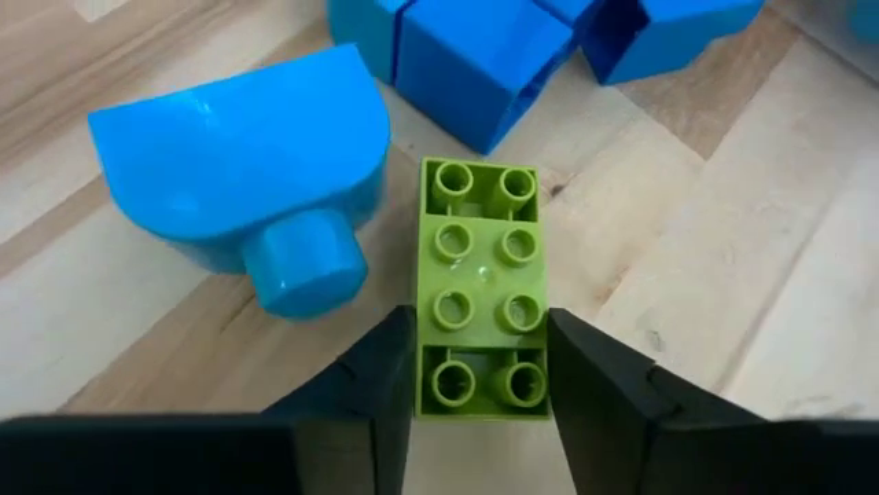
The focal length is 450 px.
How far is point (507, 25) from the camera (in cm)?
12.1
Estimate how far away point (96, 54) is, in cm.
13.6
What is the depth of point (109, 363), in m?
0.112
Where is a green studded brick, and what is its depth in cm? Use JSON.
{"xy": [478, 288], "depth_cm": 10.3}
